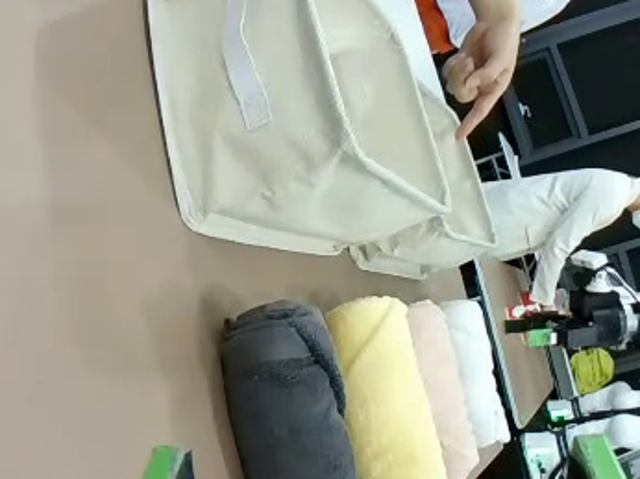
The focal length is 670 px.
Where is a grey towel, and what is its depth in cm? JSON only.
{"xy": [302, 446], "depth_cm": 41.4}
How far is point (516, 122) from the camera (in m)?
4.592
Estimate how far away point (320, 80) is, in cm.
42.9
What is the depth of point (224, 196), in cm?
45.8
